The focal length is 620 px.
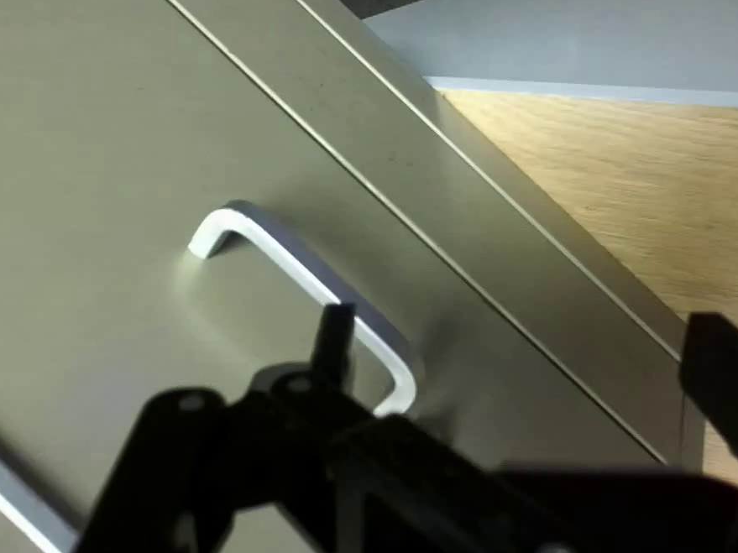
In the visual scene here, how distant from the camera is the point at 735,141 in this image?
0.327 metres

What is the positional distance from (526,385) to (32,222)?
0.201m

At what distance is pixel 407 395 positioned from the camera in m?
0.201

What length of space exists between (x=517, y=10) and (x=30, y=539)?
842mm

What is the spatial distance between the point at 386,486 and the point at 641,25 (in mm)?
699

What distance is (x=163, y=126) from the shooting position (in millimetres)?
254

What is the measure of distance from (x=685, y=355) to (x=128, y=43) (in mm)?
254

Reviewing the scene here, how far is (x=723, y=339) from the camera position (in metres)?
0.137

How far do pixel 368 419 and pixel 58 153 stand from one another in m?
0.176

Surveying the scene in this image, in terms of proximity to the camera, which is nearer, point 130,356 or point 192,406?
point 192,406

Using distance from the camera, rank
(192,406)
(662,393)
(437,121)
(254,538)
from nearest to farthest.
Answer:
1. (192,406)
2. (254,538)
3. (662,393)
4. (437,121)

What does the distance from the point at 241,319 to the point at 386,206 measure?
0.367 feet

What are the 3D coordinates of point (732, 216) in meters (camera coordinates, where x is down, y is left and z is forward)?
(-0.034, -0.208, 0.345)

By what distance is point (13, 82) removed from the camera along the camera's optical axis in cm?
23.0

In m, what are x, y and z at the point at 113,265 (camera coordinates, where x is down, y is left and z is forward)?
(-0.004, 0.083, 0.205)

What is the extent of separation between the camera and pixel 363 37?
38.5cm

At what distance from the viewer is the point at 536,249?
13.58 inches

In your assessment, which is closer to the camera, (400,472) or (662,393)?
(400,472)

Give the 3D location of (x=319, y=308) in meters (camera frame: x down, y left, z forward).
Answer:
(0.012, 0.019, 0.234)

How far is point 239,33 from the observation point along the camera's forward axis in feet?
1.053

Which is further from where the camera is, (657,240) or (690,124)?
(657,240)

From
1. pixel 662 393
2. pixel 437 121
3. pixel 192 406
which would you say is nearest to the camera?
pixel 192 406

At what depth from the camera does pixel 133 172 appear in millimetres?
233
